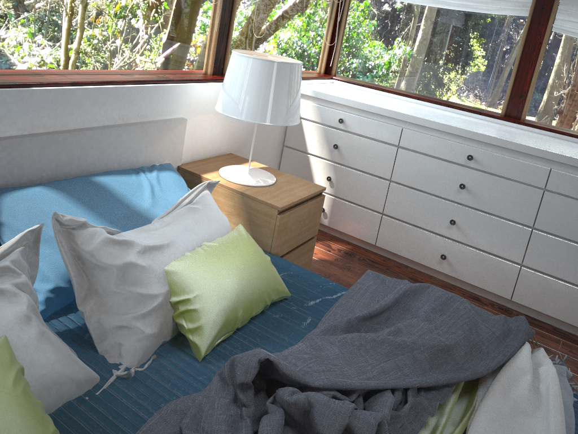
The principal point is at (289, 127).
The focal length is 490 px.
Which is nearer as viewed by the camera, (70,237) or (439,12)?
(70,237)

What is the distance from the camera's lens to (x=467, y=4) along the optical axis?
10.4 feet

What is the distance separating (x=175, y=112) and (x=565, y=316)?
2185 mm

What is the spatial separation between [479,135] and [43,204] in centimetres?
208

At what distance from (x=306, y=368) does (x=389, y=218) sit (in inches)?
70.2

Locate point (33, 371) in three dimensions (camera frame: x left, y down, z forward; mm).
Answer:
(583, 557, 1125)

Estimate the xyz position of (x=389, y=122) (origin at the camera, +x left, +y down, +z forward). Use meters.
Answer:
(-0.59, -0.03, 2.88)

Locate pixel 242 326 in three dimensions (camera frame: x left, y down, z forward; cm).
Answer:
(15, 64, 160)

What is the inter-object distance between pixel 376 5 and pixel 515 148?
1.54 metres

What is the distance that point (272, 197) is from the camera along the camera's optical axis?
7.12 ft

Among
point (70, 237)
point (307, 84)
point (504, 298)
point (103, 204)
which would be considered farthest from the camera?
point (307, 84)

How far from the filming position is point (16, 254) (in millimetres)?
1290

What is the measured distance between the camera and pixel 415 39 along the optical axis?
11.3 ft

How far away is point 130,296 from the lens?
141 centimetres

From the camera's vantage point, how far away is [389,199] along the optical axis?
291 cm

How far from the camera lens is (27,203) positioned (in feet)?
5.08

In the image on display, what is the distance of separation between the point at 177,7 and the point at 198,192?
36.2 inches

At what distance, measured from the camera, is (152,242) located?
1516mm

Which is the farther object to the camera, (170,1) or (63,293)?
(170,1)

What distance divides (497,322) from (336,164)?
1525mm

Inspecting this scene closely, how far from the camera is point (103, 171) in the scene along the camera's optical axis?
1978 mm

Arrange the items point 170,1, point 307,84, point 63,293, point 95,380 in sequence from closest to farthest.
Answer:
point 95,380, point 63,293, point 170,1, point 307,84

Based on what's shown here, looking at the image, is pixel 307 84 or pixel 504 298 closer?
pixel 504 298
